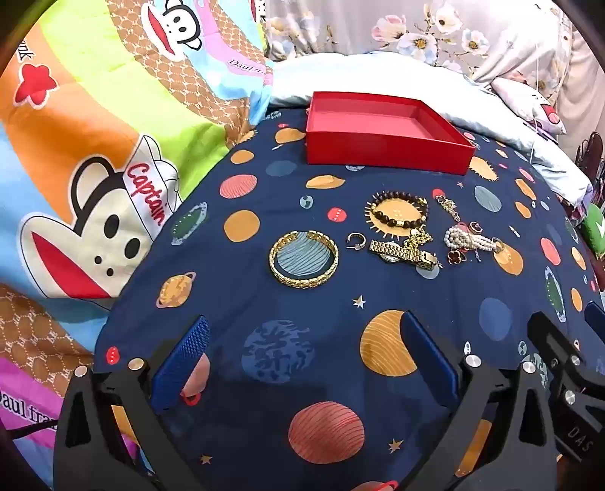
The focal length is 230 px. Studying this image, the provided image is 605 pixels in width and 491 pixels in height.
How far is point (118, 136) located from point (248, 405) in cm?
28.4

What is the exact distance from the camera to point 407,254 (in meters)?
0.194

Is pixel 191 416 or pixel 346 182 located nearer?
pixel 191 416

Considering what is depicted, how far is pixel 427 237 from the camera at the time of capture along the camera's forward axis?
0.210 metres

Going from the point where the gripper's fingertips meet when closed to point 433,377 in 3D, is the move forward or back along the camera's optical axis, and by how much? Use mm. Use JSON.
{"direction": "back", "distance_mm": 60}

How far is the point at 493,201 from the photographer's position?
242 millimetres

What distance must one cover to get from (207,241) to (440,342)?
211 mm

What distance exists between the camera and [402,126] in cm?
38.8

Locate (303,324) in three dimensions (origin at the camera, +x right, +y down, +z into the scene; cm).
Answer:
(0.0, 5.8, 16.4)

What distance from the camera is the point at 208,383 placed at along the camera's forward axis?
0.135 m

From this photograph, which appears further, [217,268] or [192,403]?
[217,268]

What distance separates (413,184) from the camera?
0.863 feet

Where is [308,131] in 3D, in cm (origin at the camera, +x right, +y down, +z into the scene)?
(0.7, -14.0, 26.0)

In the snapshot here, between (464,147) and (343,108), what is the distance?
0.279 m

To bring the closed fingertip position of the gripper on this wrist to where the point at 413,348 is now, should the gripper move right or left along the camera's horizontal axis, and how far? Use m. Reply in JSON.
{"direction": "right", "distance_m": 0.052}

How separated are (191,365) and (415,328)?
0.103 metres

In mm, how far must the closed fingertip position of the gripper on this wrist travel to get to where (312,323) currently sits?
41

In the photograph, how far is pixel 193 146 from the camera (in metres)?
0.284

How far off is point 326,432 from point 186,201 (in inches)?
11.34

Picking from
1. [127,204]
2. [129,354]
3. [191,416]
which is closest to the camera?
[191,416]

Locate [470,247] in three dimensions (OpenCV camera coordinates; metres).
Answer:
(0.174, 0.002, 0.197)

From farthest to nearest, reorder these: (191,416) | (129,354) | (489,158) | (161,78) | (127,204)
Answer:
1. (489,158)
2. (161,78)
3. (127,204)
4. (129,354)
5. (191,416)

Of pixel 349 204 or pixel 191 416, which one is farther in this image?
pixel 349 204

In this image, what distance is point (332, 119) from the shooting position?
0.404 metres

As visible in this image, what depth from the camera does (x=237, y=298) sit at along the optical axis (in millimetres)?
180

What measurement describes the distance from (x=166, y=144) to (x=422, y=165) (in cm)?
33.5

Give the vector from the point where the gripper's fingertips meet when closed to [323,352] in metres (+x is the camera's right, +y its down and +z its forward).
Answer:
(0.014, 0.039, 0.019)
